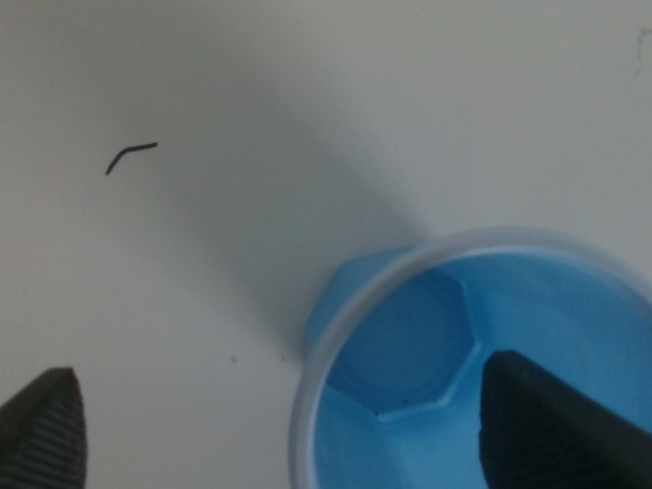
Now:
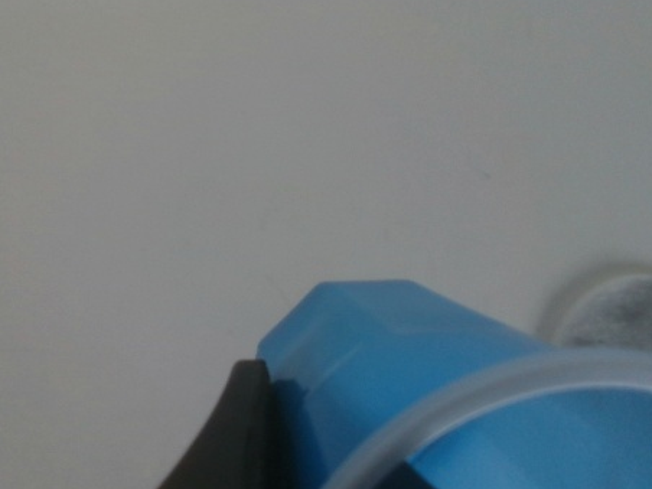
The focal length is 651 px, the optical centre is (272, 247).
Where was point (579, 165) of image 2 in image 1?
out of view
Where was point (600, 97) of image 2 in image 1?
out of view
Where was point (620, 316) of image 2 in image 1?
out of view
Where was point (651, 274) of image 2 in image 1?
out of view
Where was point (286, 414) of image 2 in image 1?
on the gripper
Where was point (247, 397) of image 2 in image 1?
on the gripper
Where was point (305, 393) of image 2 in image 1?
on the gripper
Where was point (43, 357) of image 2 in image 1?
out of view
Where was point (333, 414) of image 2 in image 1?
on the gripper
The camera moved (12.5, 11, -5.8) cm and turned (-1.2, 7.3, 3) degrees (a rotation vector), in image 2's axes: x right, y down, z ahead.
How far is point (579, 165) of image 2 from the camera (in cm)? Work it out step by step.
In image 1: out of view, so can't triangulate
Depth ≈ 30.2 cm
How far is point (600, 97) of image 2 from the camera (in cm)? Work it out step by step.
In image 1: out of view, so can't triangulate
Depth ≈ 30.2 cm
